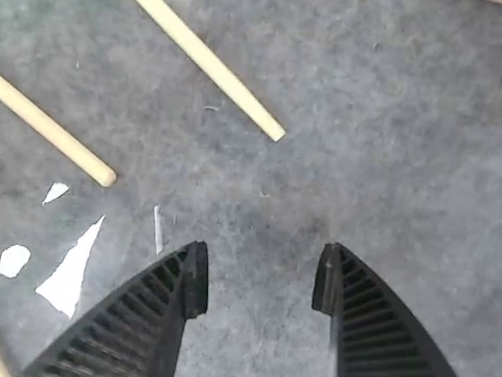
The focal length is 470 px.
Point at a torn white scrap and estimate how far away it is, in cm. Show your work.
Position in the image: (15, 257)
Endpoints: (1, 273), (24, 246)
Size in the image = sqrt((24 - 1)**2 + (273 - 246)**2) = 35 px
Real size ~ 1.2 cm
Depth = focal length * real size / size in the image = 470 * 1.2 / 35 = 16.1 cm
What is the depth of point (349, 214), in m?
0.150
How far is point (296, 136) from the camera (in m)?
0.148
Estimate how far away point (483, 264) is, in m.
0.149
